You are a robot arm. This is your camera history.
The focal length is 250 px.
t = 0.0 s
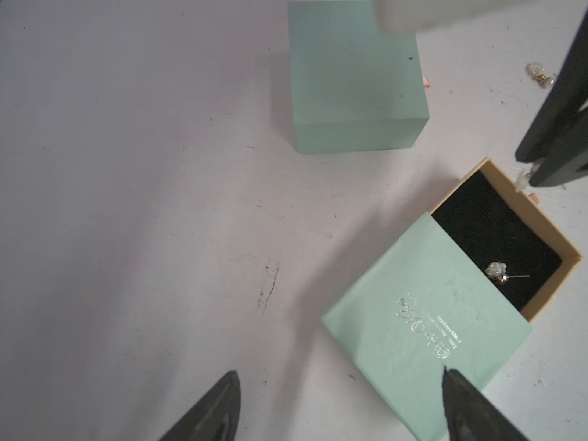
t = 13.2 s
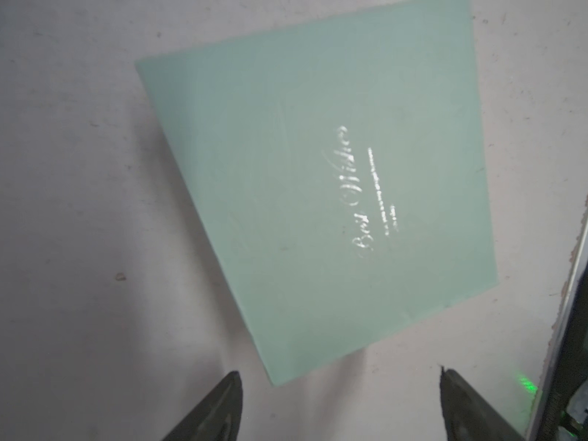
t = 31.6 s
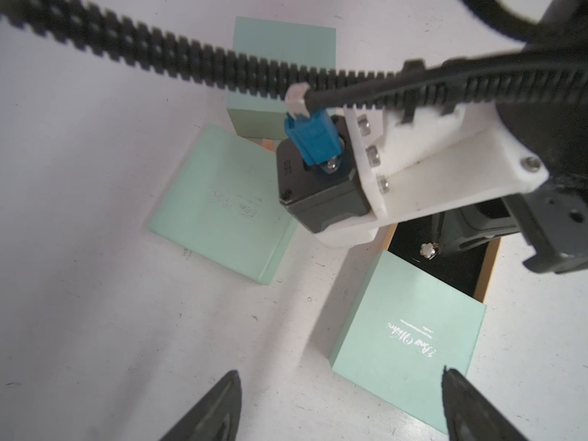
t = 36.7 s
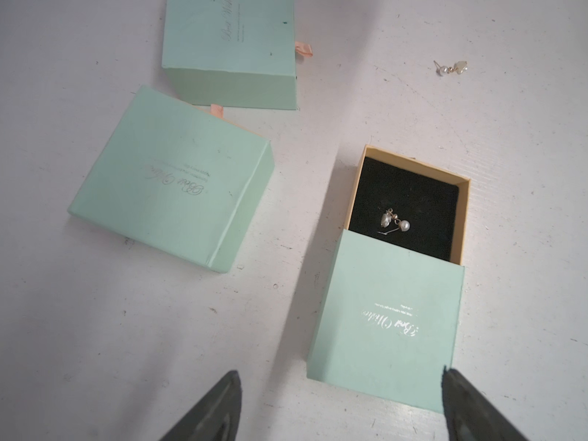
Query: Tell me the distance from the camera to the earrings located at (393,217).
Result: About 192 millimetres.
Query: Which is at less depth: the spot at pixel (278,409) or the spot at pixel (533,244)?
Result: It looks like the spot at pixel (278,409) is nearer.
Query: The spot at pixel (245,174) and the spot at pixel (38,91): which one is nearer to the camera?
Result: The spot at pixel (245,174) is nearer the lens.
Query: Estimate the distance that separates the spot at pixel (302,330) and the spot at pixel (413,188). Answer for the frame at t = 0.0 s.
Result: 129 millimetres
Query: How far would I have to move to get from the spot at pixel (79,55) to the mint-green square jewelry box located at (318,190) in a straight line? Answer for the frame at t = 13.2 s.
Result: 87 millimetres
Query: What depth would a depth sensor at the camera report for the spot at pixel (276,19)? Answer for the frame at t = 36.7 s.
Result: Somewhere near 190 millimetres.
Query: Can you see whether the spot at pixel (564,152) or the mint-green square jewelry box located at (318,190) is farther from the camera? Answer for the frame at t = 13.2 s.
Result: Looks like the spot at pixel (564,152).
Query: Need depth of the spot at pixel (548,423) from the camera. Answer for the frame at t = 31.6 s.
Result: 182 millimetres, roughly.
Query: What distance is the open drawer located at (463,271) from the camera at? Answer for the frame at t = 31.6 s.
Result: Its depth is about 207 millimetres.
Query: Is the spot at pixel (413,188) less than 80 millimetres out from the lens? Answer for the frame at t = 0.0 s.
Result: no
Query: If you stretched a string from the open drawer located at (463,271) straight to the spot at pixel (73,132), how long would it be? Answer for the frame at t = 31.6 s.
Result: approx 377 millimetres
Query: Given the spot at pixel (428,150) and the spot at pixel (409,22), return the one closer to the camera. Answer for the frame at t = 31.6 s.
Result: The nearer one is the spot at pixel (428,150).
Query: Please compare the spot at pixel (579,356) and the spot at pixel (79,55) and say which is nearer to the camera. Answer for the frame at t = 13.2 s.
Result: The spot at pixel (79,55), it seems.
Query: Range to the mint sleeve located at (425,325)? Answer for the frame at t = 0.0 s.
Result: Somewhere near 135 millimetres.
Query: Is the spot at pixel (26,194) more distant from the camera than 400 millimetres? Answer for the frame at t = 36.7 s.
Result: no
